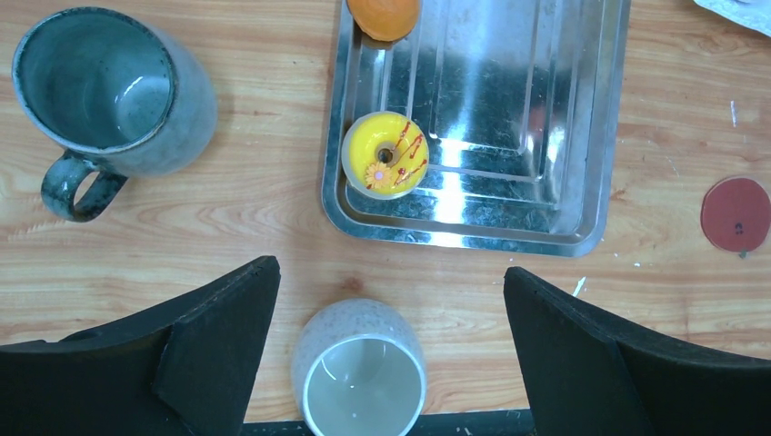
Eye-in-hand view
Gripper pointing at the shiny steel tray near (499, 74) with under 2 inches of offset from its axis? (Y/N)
N
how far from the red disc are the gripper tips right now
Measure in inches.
~17.2 inches
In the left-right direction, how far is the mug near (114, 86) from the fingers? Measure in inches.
8.0 inches left
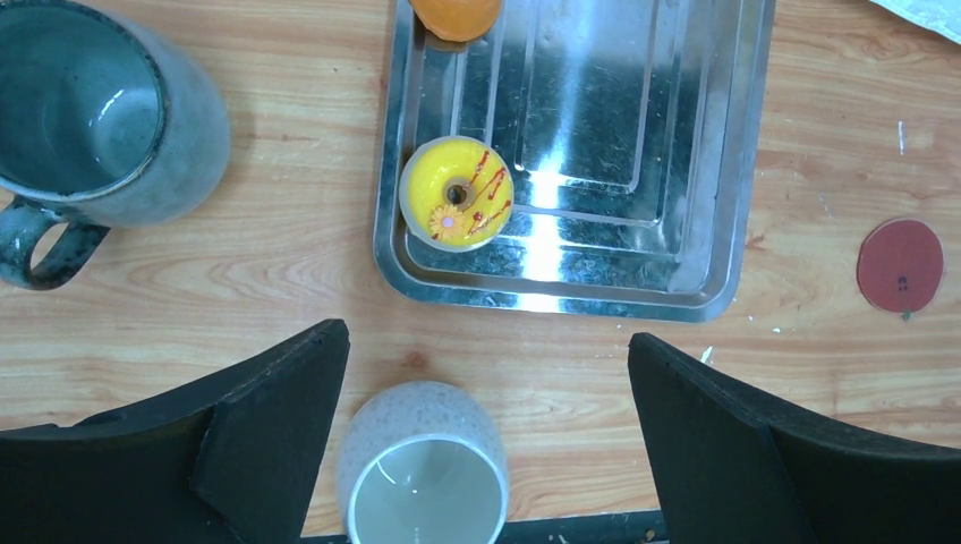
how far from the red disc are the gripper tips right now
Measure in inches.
~16.6 inches
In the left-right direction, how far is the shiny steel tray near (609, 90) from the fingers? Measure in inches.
3.1 inches right
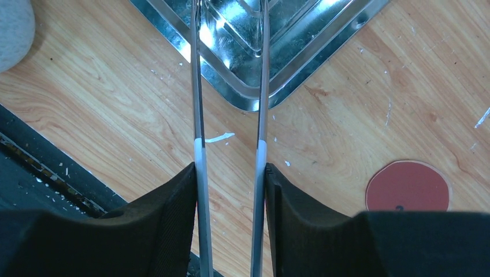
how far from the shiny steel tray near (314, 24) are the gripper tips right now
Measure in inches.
~5.8 inches
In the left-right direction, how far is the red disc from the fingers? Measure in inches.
6.7 inches right
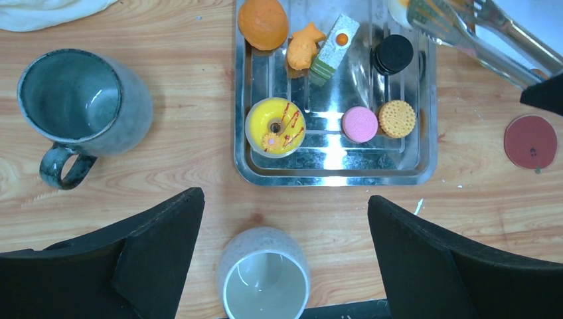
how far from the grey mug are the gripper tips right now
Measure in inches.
~11.2 inches
